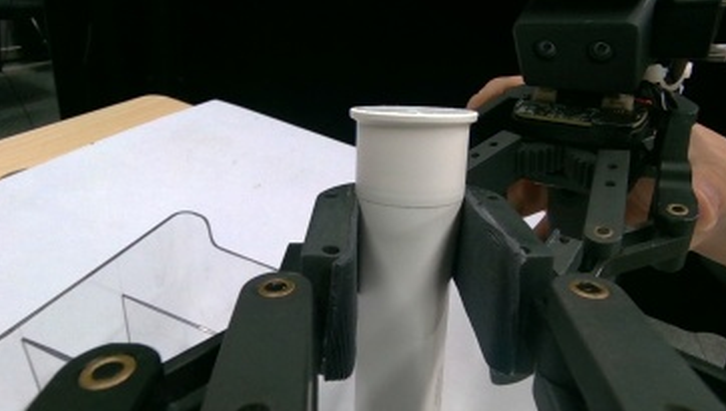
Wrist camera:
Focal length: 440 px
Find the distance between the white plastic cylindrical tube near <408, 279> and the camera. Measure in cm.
Around 9.7 cm.
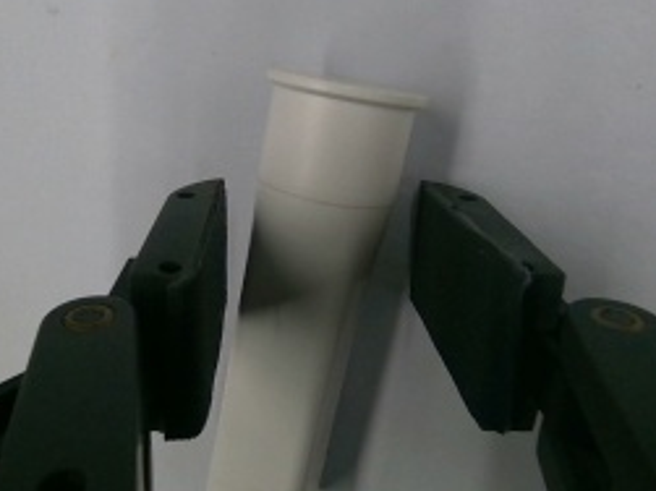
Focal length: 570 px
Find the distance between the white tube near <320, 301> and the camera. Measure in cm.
Around 9.9 cm.
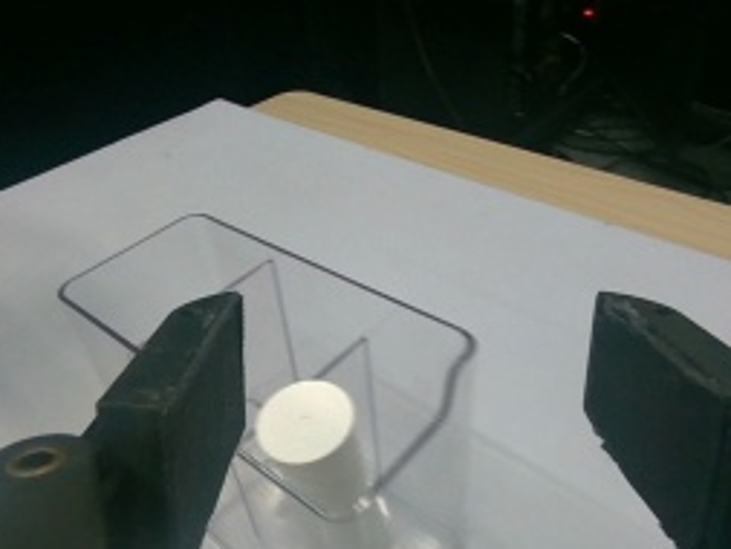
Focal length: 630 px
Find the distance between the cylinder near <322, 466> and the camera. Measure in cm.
Around 15.3 cm.
